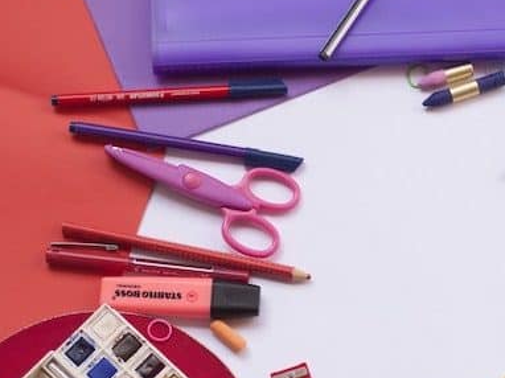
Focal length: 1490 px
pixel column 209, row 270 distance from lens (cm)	102
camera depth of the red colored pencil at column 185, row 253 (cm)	102
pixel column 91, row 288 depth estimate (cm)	101
